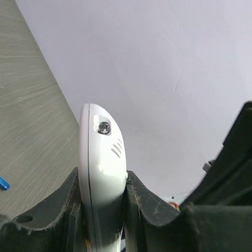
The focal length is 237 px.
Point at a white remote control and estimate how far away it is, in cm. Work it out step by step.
Location: (100, 142)
Edge pixels: (81, 196), (123, 196)
Apparent span = 123 - 81 = 42 px
True span ~ 1.9 cm
Depth = focal length * true span / apparent span = 237 * 1.9 / 42 = 10.7 cm
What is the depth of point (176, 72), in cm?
67.7
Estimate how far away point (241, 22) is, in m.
0.619
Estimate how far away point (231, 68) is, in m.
0.660
